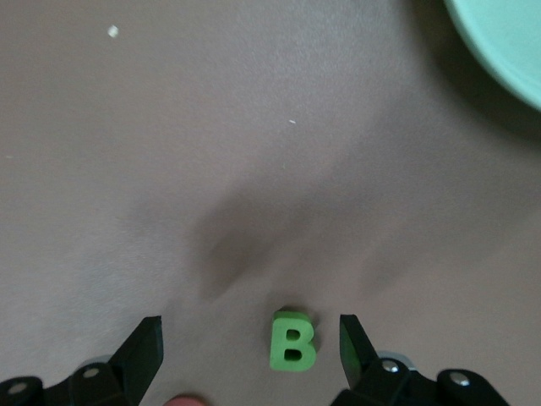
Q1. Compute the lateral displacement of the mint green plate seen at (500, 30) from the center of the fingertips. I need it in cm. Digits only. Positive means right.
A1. +12

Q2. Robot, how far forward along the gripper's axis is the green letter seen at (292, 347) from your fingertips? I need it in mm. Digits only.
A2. 15

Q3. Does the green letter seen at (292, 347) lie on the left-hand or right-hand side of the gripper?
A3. right

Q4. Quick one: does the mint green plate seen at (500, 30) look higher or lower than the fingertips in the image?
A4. higher

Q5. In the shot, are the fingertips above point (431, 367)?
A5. yes

